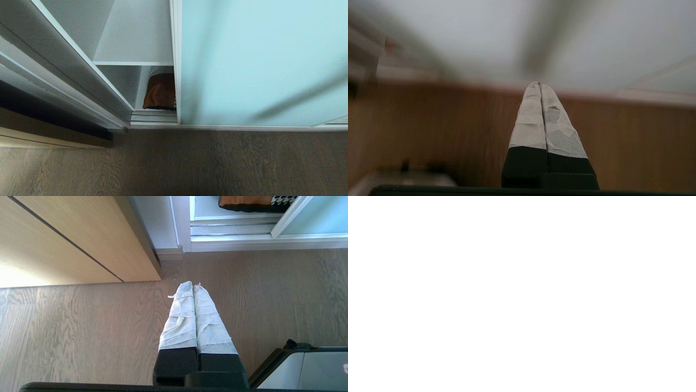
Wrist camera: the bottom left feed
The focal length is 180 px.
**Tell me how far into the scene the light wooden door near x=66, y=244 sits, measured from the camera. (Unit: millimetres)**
418 millimetres.

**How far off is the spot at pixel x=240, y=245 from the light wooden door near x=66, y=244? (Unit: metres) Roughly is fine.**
Best guess: 0.59 metres.

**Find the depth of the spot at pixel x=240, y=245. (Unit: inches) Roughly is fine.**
27 inches, roughly.

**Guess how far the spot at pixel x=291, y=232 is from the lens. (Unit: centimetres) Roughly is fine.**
Its depth is about 61 centimetres.

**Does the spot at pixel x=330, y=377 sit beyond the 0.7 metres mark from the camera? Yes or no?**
No

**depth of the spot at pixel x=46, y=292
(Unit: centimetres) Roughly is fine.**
Maybe 75 centimetres.

